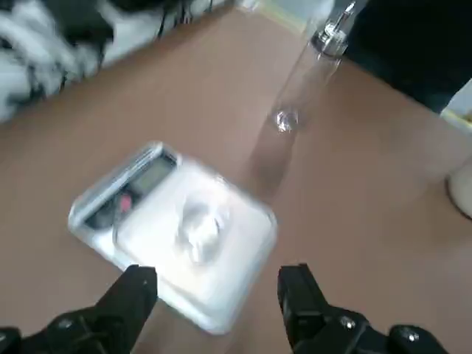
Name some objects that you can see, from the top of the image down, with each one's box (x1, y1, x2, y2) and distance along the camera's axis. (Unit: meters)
clear glass bottle: [269, 1, 355, 133], 0.400 m
silver digital scale: [69, 142, 277, 334], 0.311 m

